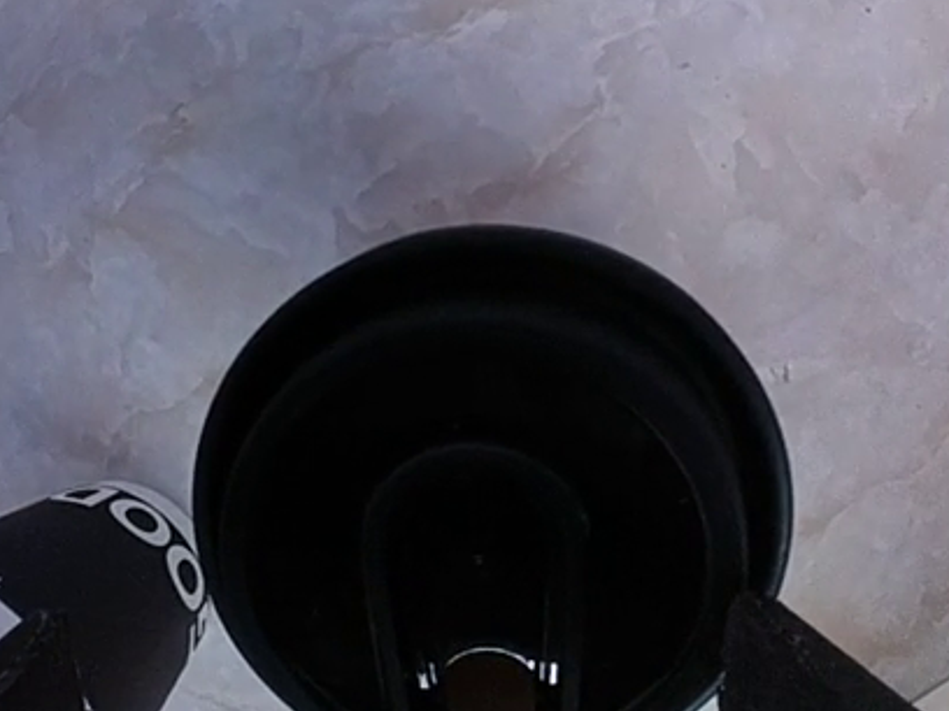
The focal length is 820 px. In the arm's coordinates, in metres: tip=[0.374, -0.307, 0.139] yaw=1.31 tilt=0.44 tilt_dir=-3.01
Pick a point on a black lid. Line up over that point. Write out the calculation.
Black lid: at (494, 489)
Going straight down, the gripper lands at: (413, 621)
Offset right in the image ≈ 0.010 m
Offset up in the image ≈ 0.019 m
Image right, in the arm's axes = (cos(yaw), sin(yaw)) = (cos(1.31), sin(1.31)) = (0.258, 0.966)
Image up, in the arm's axes = (-sin(yaw), cos(yaw)) = (-0.966, 0.258)
Move = offset right · image right + offset up · image up = 0.010 · (0.258, 0.966) + 0.019 · (-0.966, 0.258) = (-0.016, 0.015) m
Goal = tip + move = (0.374, -0.307) + (-0.016, 0.015) = (0.358, -0.292) m
Distance to move = √((-0.016)² + 0.015²) = 0.022 m
Lined up already (within 0.02 m)? 0.022 ≥ 0.02, so no
